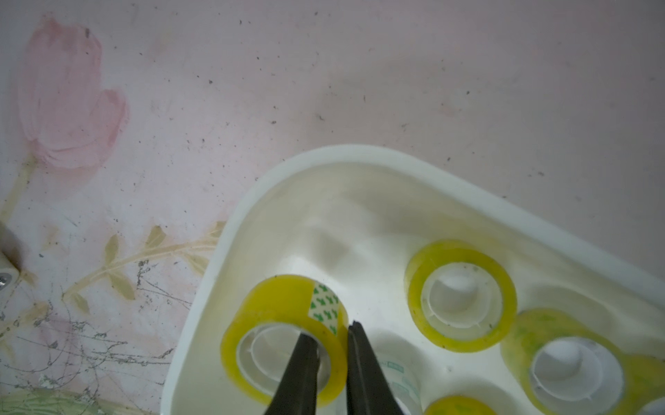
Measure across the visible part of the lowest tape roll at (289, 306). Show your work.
True span ≈ 4.2 cm
Opposite edges: (222, 337), (346, 341)
Span in the image = sqrt((346 - 222)^2 + (341 - 337)^2) = 124 px
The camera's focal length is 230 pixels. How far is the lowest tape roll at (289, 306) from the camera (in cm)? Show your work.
Distance = focal length * true span / span in the image = 230 * 4.2 / 124 = 7.8 cm
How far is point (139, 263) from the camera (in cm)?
18.1
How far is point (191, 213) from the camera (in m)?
0.166
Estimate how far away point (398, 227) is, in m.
0.133
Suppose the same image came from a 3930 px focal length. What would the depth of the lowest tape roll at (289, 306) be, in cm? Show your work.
Distance = focal length * true span / span in the image = 3930 * 4.2 / 124 = 133.1 cm
